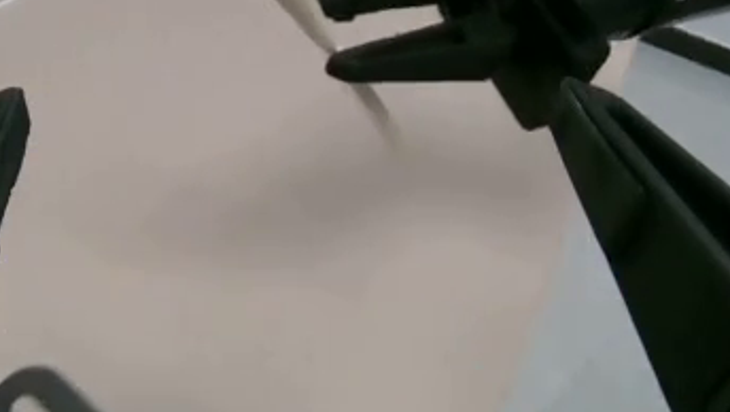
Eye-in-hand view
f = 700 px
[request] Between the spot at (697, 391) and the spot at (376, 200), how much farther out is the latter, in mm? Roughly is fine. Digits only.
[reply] 513
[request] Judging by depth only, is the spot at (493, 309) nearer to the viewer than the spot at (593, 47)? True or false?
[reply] False.
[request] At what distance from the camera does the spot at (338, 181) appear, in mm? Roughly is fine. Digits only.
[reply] 617
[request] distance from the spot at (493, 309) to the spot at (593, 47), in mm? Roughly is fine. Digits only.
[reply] 293
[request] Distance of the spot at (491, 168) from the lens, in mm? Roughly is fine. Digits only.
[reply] 690
